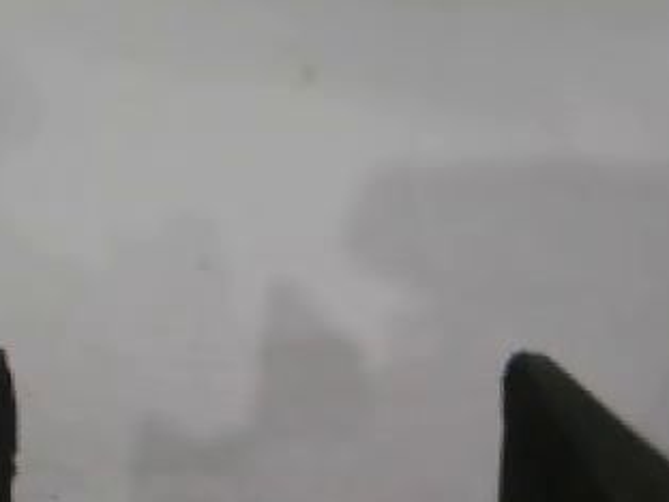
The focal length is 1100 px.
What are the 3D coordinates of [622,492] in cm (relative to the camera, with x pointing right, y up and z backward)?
(2.4, -2.0, -9.5)

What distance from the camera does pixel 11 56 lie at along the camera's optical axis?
264mm

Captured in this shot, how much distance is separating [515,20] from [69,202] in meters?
0.111

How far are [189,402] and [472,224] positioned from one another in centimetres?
7.3

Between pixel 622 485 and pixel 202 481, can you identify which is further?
pixel 202 481

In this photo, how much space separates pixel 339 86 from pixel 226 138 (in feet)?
0.094

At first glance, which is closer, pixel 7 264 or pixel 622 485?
pixel 622 485

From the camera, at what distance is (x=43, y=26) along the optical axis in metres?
0.263

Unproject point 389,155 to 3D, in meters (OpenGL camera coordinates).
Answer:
(0.012, 0.021, -0.242)

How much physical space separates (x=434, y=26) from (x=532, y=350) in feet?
0.240

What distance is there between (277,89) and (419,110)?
33 millimetres

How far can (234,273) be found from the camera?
24.7 cm

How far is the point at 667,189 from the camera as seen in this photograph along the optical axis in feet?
0.756

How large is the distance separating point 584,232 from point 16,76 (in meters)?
0.138

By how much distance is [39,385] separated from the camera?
254 mm

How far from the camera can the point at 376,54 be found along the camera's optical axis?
245 mm

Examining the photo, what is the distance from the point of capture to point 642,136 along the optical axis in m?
0.232

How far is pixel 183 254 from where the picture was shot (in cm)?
25.0

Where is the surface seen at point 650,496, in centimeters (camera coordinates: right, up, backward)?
(2.6, -2.0, -9.5)

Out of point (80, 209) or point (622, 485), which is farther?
point (80, 209)

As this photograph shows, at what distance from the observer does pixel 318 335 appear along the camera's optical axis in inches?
9.52
